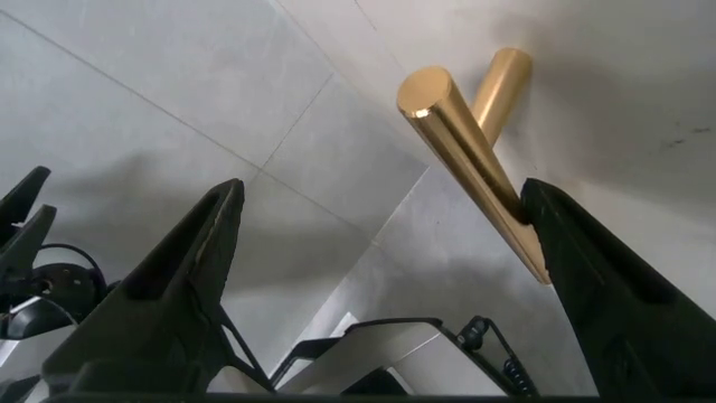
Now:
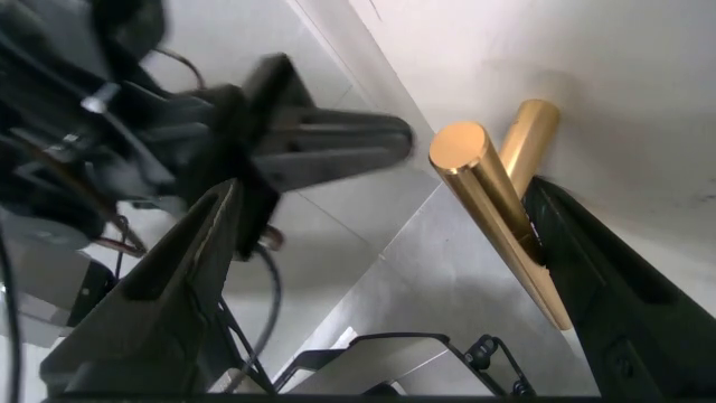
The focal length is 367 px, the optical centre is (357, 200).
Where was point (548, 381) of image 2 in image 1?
[538, 358]
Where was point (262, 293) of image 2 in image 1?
[257, 287]
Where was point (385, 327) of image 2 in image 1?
[380, 312]
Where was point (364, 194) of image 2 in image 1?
[352, 182]
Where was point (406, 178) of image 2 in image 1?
[394, 164]
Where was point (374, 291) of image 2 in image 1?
[368, 277]
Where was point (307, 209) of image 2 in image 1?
[296, 201]
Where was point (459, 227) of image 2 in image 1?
[449, 210]
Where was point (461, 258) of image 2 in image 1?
[452, 239]
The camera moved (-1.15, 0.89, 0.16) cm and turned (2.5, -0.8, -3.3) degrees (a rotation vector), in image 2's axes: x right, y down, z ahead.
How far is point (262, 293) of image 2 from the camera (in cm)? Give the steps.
Same point in image 1: (257, 287)
Lens distortion: small
Without the rotation = (257, 287) rotated by (-2.5, 0.8, 3.3) degrees = (256, 298)
Disparity in x = 256 - 262 = -6 px, too small to triangulate
Estimated depth: about 74.5 cm
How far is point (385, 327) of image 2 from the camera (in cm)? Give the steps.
Same point in image 1: (380, 312)
Lens distortion: small
Without the rotation = (380, 312) rotated by (-2.5, 0.8, 3.3) degrees = (378, 331)
Disparity in x = 378 - 385 = -7 px, too small to triangulate
Estimated depth: about 79.5 cm
